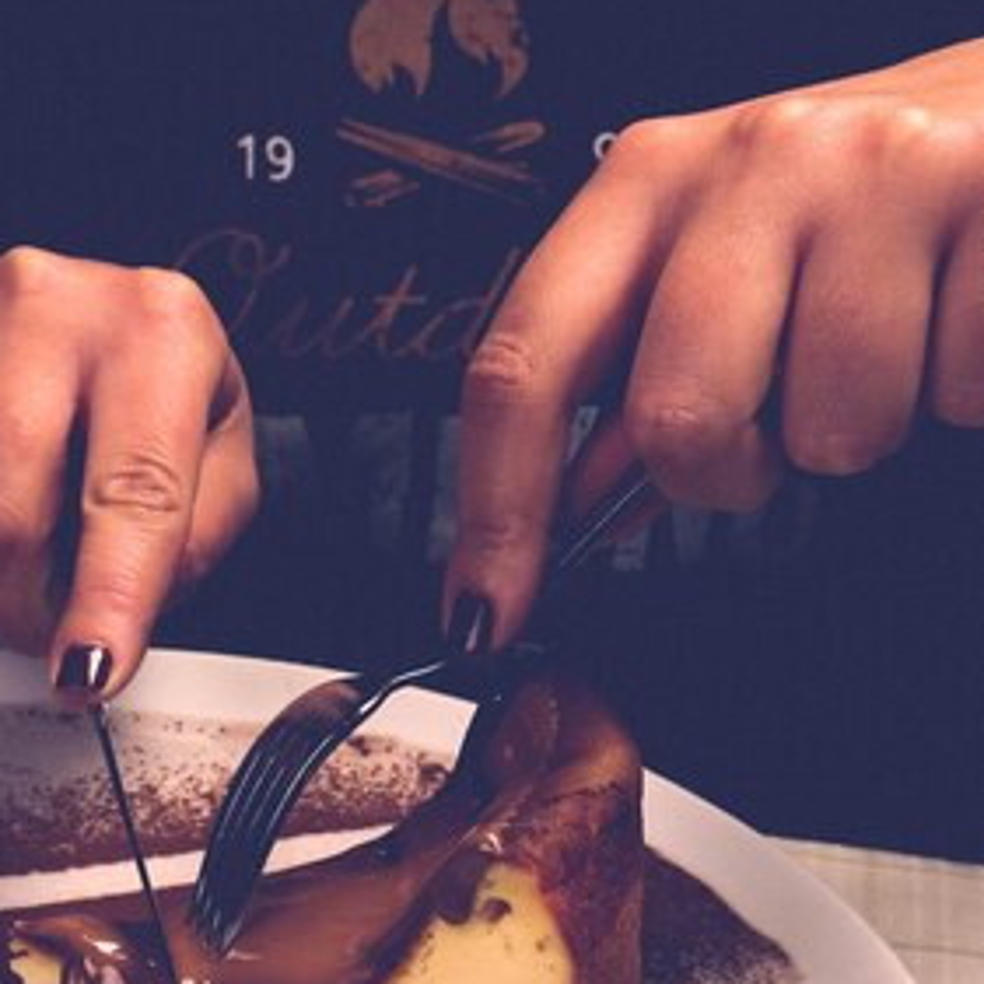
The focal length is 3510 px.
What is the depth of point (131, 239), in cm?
93.0
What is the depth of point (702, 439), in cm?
69.9
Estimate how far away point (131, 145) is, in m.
0.921
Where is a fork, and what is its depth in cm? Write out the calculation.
Position in the image: (344, 719)
Opposite edges: (190, 901), (646, 477)
Apparent size = √((646 - 190)² + (901 - 477)²) = 623 px
True size ≈ 12.6 cm
Depth = focal length · true size / apparent size = 3510 · 12.6 / 623 = 71.0 cm
